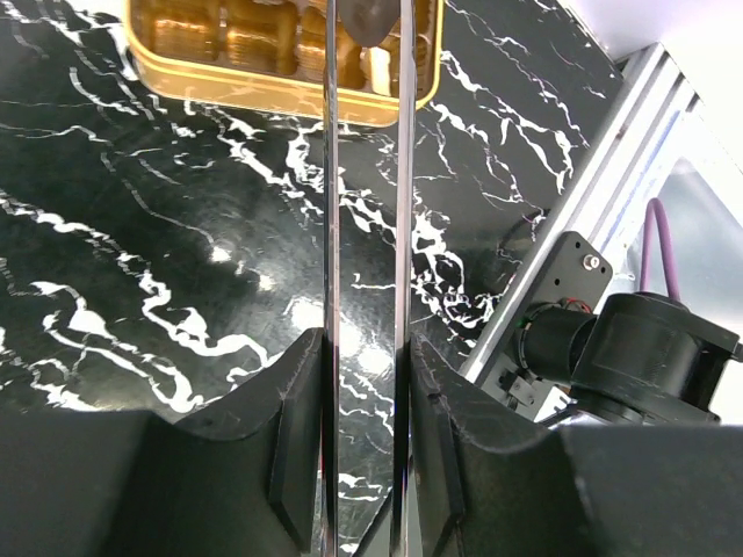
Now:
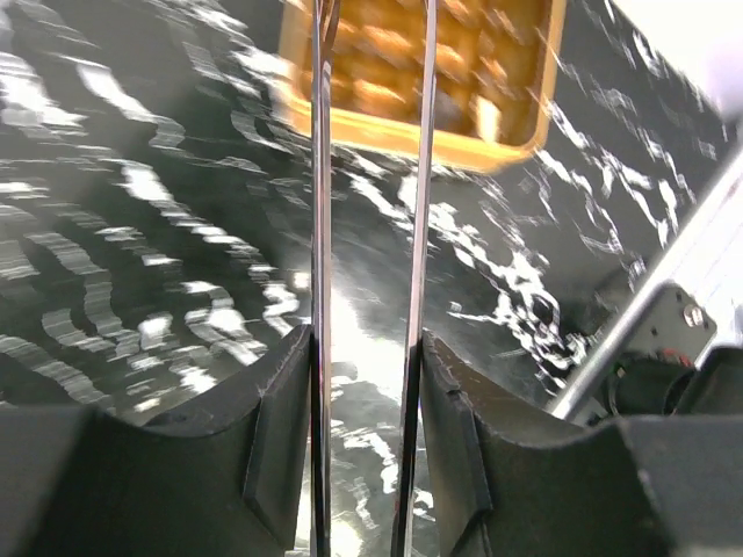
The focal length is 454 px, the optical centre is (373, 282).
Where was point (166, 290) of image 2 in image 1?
[13, 294]
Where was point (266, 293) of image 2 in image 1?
[143, 284]
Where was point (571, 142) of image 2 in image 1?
[465, 90]
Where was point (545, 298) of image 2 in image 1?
[449, 259]
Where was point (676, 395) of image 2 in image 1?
[579, 344]
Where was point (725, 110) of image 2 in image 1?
[611, 50]
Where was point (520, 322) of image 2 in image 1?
[427, 286]
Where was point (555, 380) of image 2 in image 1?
[466, 341]
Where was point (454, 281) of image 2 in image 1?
[355, 250]
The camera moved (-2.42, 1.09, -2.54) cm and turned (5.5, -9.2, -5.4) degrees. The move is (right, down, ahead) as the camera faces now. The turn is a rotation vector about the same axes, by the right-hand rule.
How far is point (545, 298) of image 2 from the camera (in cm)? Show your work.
In image 1: (449, 259)
Lens distortion: small
Corrected for the turn = (449, 259) rotated by (-5.5, 9.2, 5.4) degrees = (527, 314)
Shift in x = 527 - 545 = -18 px
Pixels from centre = 527 - 373 = 154 px
Depth = (focal length × move right - pixels from centre × move ahead) / shift = (454 × (-2.42) - 154 × (-2.54)) / (-18) = (-1098.68 - (-391.16)) / (-18) = -707.52 / (-18) = 39.3 cm
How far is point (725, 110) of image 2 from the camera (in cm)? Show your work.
In image 1: (611, 50)
Lens distortion: small
Corrected for the turn = (611, 50) rotated by (-5.5, 9.2, 5.4) degrees = (721, 109)
Shift in x = 721 - 725 = -4 px, too small to triangulate
Estimated depth ≈ 42.9 cm
